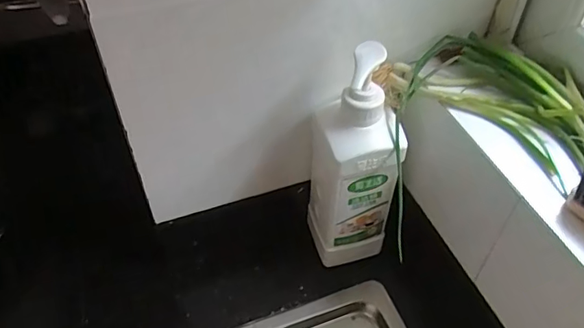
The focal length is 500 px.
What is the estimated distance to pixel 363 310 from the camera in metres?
0.591

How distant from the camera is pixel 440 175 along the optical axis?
0.599 meters

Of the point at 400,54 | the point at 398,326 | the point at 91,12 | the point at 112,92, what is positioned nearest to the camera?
the point at 91,12

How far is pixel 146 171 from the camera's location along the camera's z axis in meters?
0.502

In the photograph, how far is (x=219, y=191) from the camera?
56.8 centimetres

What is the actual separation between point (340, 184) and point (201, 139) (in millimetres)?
144

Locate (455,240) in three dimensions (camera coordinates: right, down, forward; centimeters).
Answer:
(20.3, 9.5, 62.9)

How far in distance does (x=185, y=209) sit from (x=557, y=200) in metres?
0.372

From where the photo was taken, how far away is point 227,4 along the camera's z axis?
1.334 feet

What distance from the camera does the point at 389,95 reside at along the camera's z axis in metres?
0.508

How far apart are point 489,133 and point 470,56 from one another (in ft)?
0.296

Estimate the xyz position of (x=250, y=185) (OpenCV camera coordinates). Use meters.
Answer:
(-0.047, 0.024, 0.581)

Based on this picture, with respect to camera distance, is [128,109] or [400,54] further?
[400,54]

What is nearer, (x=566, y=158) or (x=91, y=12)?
(x=91, y=12)

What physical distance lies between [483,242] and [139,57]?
45.5 centimetres

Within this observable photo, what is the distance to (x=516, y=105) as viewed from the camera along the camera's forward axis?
1.547ft

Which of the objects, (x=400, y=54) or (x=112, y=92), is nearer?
(x=112, y=92)

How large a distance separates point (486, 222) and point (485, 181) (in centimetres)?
5.4

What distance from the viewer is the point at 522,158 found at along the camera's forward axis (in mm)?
441

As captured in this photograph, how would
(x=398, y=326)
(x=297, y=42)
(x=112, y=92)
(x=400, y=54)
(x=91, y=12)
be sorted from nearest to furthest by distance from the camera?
(x=91, y=12)
(x=112, y=92)
(x=297, y=42)
(x=400, y=54)
(x=398, y=326)

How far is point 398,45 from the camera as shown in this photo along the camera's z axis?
1.722ft

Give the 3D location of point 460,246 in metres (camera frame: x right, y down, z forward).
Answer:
(0.210, 0.103, 0.630)

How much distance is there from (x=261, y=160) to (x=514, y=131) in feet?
0.837
